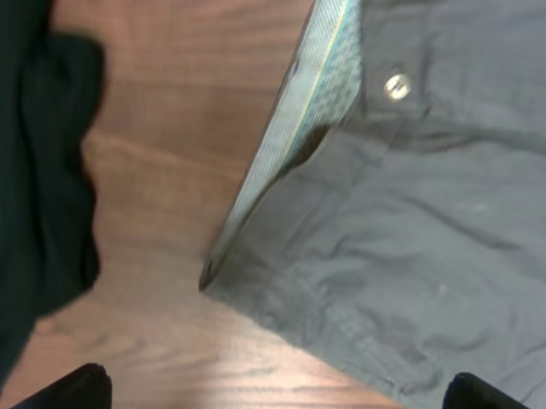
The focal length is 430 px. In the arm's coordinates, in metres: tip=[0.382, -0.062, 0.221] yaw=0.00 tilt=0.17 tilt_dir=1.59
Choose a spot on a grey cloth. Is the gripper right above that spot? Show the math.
Grey cloth: pixel (472, 243)
Going straight down, the gripper lands at: (280, 194)
Gap right in the image ≈ 0.146 m
Gap up in the image ≈ -0.036 m
Image right, in the arm's axes = (cos(yaw), sin(yaw)) = (cos(0.00), sin(0.00)) = (1.000, 0.000)
Image up, in the arm's axes = (-sin(yaw), cos(yaw)) = (0.000, 1.000)
Move = gap right * image right + gap up * image up = 0.146 * (1.000, 0.000) + (-0.036) * (0.000, 1.000) = (0.146, -0.036) m
Goal = tip + move = (0.382, -0.062) + (0.146, -0.036) = (0.528, -0.098) m
Length of the move = sqrt(0.146^2 + (-0.036)^2) = 0.150 m
Lined up (within 0.02 m)? 0.150 >= 0.02, so no
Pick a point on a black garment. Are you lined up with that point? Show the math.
Black garment: pixel (40, 66)
Going straight down, the gripper lands at: (280, 194)
Gap right in the image ≈ -0.149 m
Gap up in the image ≈ 0.085 m
Image right, in the arm's axes = (cos(yaw), sin(yaw)) = (cos(0.00), sin(0.00)) = (1.000, 0.000)
Image up, in the arm's axes = (-sin(yaw), cos(yaw)) = (0.000, 1.000)
Move = gap right * image right + gap up * image up = -0.149 * (1.000, 0.000) + 0.085 * (0.000, 1.000) = (-0.149, 0.085) m
Goal = tip + move = (0.382, -0.062) + (-0.149, 0.085) = (0.233, 0.023) m
Length of the move = sqrt((-0.149)^2 + 0.085^2) = 0.172 m
Lined up (within 0.02 m)? 0.172 >= 0.02, so no
